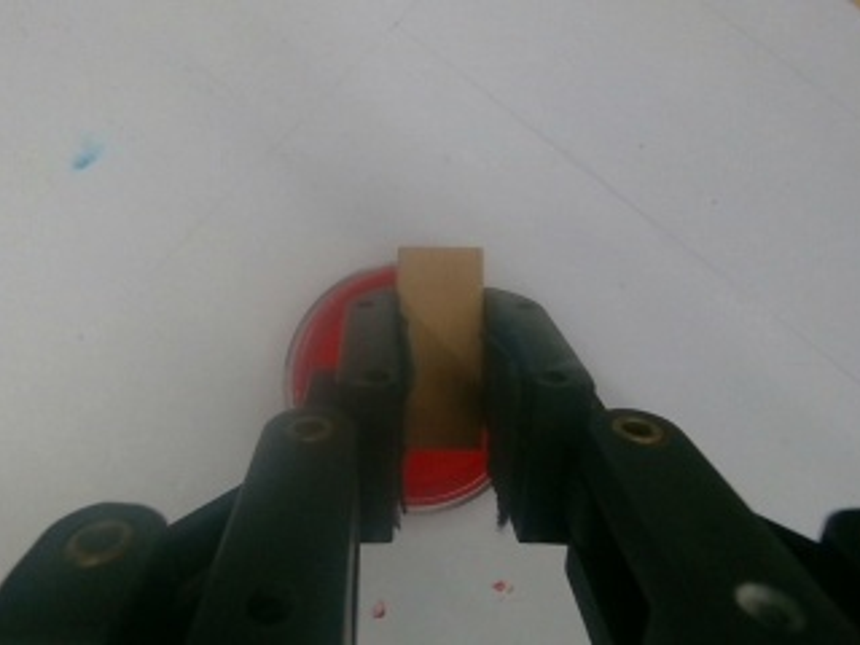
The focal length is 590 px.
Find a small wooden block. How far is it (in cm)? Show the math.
Position in the image: (436, 272)
Edge pixels: (440, 248), (440, 447)
Size in the image = 447 - 248 = 199 px
Actual size ~ 3.3 cm
Distance from the camera = focal length * actual size / size in the image = 590 * 3.3 / 199 = 9.8 cm
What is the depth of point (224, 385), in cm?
19.1
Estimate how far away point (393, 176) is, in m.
0.215
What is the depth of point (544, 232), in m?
0.217
